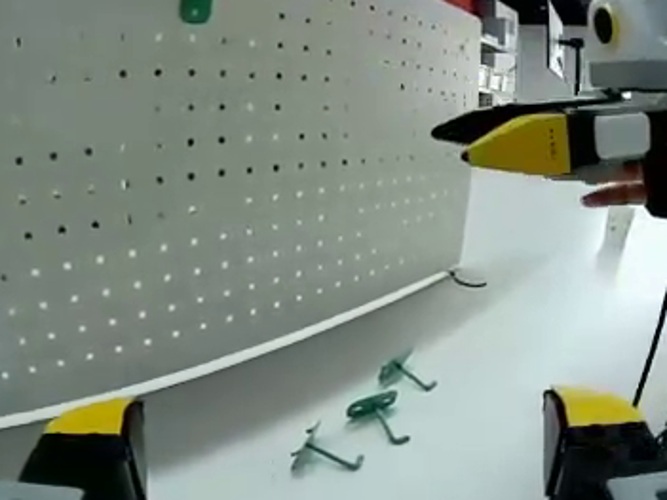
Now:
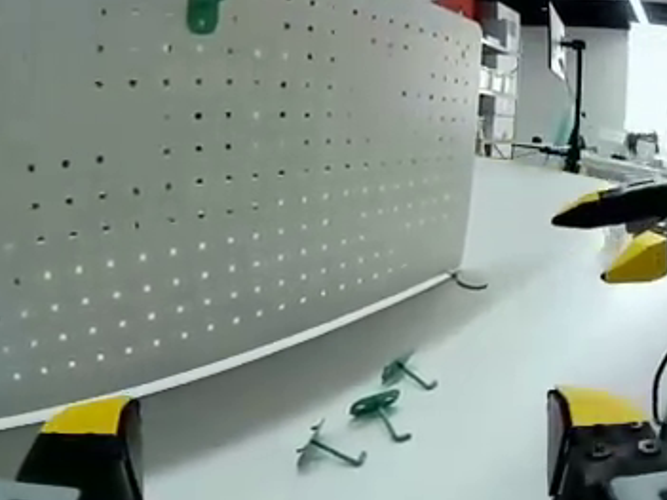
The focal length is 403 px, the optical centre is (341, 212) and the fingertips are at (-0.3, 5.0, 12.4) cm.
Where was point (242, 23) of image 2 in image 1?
[236, 13]
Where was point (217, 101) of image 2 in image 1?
[210, 93]
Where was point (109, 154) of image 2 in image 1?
[98, 147]
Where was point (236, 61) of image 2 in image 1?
[230, 52]
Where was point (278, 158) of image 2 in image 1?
[272, 152]
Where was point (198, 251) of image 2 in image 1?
[190, 247]
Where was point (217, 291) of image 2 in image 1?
[210, 289]
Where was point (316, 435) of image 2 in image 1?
[311, 438]
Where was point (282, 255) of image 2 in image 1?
[276, 252]
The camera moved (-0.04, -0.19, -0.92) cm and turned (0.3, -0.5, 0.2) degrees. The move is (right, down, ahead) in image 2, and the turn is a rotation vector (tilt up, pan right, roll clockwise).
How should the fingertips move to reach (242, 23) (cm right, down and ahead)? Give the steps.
In image 1: (236, 13)
Lens distortion: too large to triangulate
Depth ≈ 28.8 cm
Right of the camera ≈ -7.9 cm
Down from the camera ≈ -15.0 cm
From the fingertips = (right, down, depth) - fingertips = (-7.9, -15.0, 28.8) - (-0.3, 5.0, 12.4) = (-7.6, -20.0, 16.4) cm
Would closing now pinch that exact spot? no
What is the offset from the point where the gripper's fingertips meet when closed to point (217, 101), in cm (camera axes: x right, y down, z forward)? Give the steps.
In image 1: (210, 93)
Lens distortion: small
Without the rotation = (210, 93) rotated by (-0.3, 0.5, -0.2) degrees = (214, 96)
Shift in y = 96 - 101 = -5 px, too small to triangulate
Depth ≈ 29.4 cm
Right of the camera ≈ -9.6 cm
Down from the camera ≈ -8.6 cm
From the fingertips = (right, down, depth) - fingertips = (-9.6, -8.6, 29.4) - (-0.3, 5.0, 12.4) = (-9.3, -13.6, 17.0) cm
Would closing now pinch that exact spot? no
